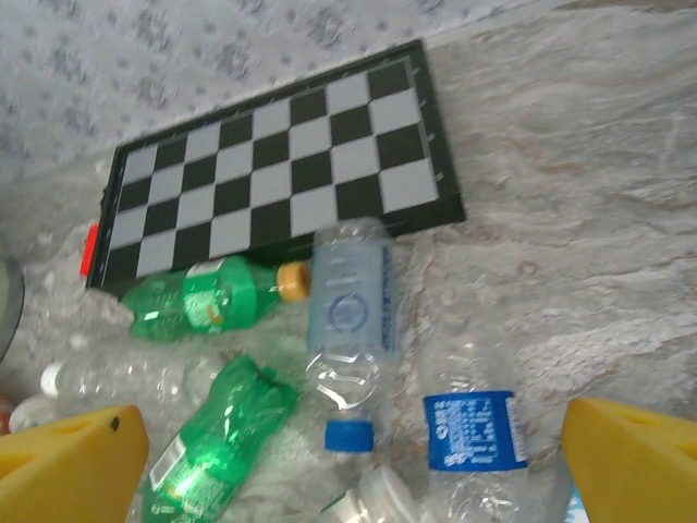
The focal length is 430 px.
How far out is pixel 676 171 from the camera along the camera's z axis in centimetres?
30.9

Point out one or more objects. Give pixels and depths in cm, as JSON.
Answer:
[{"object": "orange cap", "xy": [294, 281], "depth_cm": 32.6}, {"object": "blue cap", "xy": [349, 437], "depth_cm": 26.9}]

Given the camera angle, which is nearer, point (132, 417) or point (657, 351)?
point (132, 417)

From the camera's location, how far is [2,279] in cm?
47.7

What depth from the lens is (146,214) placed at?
0.421 m

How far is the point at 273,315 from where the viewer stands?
0.371m

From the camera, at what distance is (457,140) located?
15.12 inches

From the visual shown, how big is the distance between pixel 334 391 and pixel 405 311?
9.1 cm

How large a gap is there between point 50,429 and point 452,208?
296mm

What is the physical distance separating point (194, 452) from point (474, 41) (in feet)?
1.453

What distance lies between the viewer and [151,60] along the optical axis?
48.0cm

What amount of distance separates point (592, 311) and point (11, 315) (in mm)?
575

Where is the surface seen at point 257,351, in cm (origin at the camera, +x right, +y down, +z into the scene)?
(-7.9, 7.6, 36.2)

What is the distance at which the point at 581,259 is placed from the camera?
306 mm

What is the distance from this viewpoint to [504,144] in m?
0.366

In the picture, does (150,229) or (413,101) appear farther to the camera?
(150,229)

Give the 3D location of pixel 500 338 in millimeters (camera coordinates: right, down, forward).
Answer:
(96, 49, 272)

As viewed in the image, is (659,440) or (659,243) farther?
(659,243)
